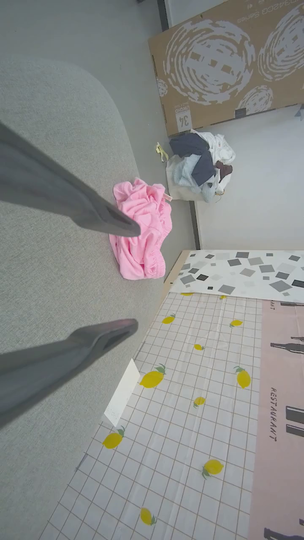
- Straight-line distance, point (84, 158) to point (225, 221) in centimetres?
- About 176.4 cm.
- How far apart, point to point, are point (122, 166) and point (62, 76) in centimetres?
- About 15.3 cm.
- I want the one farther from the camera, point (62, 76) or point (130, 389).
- Point (130, 389).
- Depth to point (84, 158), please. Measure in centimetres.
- About 30.4 cm.
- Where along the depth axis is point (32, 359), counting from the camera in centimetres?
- About 6.4 cm.
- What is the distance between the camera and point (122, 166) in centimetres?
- About 39.2 cm.
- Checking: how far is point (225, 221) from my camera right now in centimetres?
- About 187.7 cm.
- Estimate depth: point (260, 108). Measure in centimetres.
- About 117.5 cm.
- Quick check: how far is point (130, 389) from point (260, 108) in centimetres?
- About 163.7 cm.
